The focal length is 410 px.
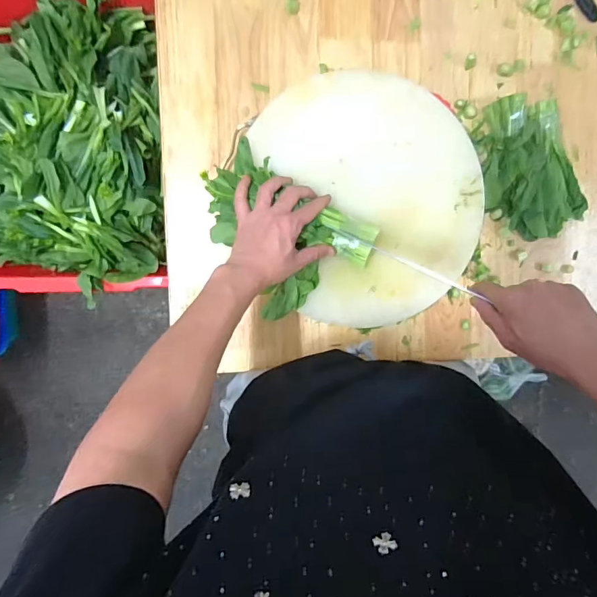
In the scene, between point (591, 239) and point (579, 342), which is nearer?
point (579, 342)

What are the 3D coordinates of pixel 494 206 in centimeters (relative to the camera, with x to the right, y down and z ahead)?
(31.1, -14.6, 60.8)

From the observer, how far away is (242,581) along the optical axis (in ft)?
0.83

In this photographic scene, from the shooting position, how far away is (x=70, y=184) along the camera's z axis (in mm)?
689

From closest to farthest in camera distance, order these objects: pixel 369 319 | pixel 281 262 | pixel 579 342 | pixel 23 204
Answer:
pixel 579 342
pixel 281 262
pixel 369 319
pixel 23 204

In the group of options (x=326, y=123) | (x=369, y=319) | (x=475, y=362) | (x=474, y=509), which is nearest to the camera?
(x=474, y=509)

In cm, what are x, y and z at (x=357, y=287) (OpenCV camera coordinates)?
(9.0, -1.8, 59.5)

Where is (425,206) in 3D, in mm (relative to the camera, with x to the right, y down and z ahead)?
(190, -138, 582)

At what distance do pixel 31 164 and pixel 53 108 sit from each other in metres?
0.10

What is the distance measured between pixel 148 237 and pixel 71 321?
80.4 cm

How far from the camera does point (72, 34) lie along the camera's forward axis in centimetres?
72.5

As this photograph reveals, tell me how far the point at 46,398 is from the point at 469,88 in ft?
5.00

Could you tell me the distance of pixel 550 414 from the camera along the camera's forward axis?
4.733ft

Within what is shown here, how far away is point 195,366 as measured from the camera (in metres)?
0.39

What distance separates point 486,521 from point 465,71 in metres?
0.61

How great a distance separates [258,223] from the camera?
508 millimetres

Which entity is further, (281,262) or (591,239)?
(591,239)

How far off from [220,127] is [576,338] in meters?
0.54

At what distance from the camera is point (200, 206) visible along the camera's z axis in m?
0.63

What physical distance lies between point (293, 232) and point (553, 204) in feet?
1.27

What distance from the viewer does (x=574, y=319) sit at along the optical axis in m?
0.36

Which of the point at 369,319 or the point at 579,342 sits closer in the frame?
the point at 579,342

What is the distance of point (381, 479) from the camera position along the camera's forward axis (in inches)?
12.82
